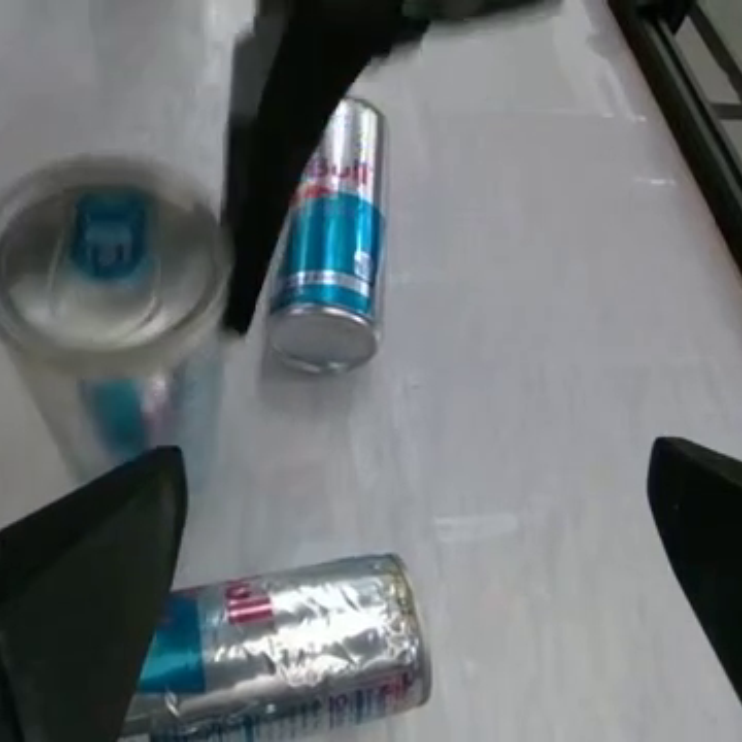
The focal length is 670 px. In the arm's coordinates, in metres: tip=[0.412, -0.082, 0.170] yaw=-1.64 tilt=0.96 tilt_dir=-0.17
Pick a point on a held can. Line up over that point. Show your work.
Held can: pixel (104, 279)
Going straight down, the gripper lands at: (334, 642)
Gap right in the picture ≈ -0.061 m
Gap up in the picture ≈ 0.045 m
Picture right, in the arm's axes = (cos(yaw), sin(yaw)) = (cos(-1.64), sin(-1.64)) = (-0.069, -0.998)
Picture up, in the arm's axes = (-sin(yaw), cos(yaw)) = (0.998, -0.069)
Move = gap right * picture right + gap up * picture up = -0.061 * (-0.069, -0.998) + 0.045 * (0.998, -0.069) = (0.049, 0.058) m
Target = tip + move = (0.412, -0.082) + (0.049, 0.058) = (0.461, -0.024) m
Length of the move = sqrt(0.049^2 + 0.058^2) = 0.076 m
Lined up before the move (within 0.02 m)? 0.076 >= 0.02, so no
